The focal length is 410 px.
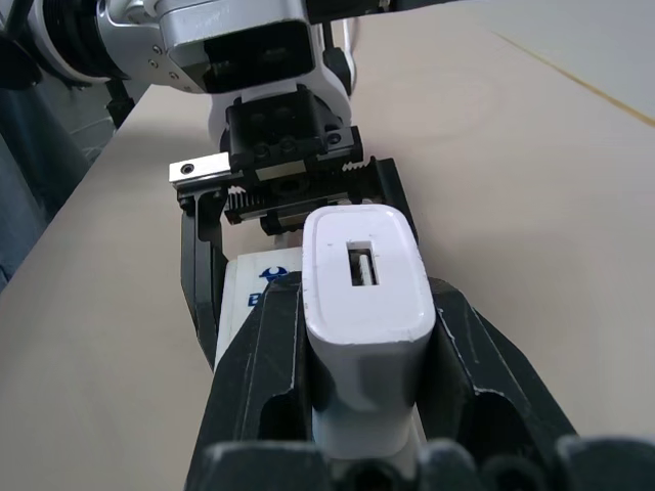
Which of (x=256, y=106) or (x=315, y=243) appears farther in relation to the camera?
(x=256, y=106)

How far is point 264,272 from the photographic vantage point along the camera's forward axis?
13.3cm

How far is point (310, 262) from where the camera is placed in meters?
0.078

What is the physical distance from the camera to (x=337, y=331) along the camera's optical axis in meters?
0.066

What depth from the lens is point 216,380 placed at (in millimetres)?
62

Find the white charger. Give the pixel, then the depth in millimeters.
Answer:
[366, 306], 69 millimeters

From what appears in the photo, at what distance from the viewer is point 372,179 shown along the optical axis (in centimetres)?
16.3

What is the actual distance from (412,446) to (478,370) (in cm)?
3.4

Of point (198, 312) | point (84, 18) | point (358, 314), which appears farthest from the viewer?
point (84, 18)

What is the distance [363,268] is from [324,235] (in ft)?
0.037

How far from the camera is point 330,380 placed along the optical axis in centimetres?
7.1

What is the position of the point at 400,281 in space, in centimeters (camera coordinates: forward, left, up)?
(7.3, -1.4, -0.7)

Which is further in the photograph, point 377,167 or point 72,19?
point 72,19

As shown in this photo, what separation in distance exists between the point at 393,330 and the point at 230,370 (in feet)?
0.088

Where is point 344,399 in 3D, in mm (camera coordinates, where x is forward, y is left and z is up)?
(74, -4, -28)

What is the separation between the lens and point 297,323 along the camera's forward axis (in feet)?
0.237

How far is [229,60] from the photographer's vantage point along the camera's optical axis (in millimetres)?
119

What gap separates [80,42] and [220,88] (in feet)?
0.562
